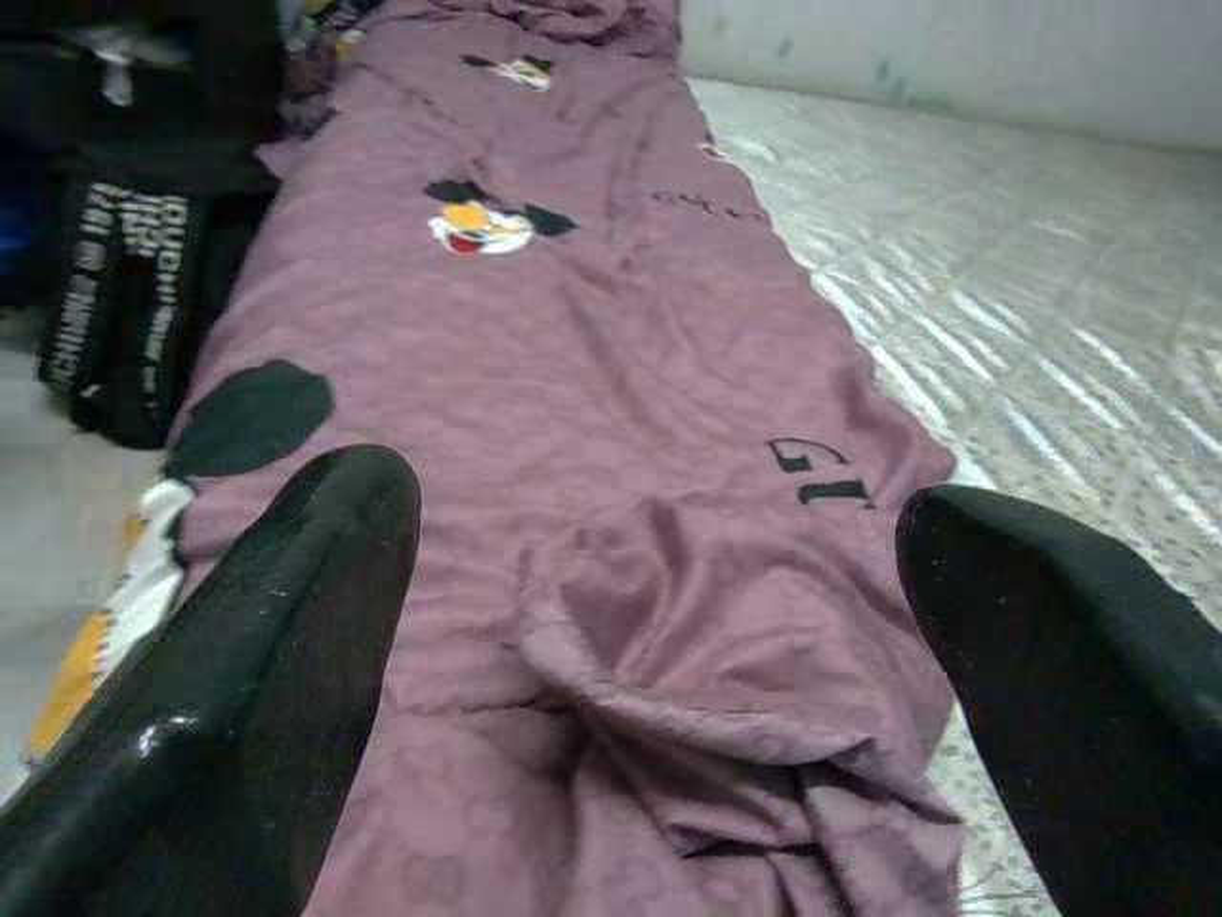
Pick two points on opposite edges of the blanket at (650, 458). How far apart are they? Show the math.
Real size: about 41.4 cm
Endpoints: (172, 458), (949, 458)
Size in the image = 949 - 172 = 777 px
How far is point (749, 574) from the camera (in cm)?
25.7
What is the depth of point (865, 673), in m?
0.24
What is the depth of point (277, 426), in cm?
39.2
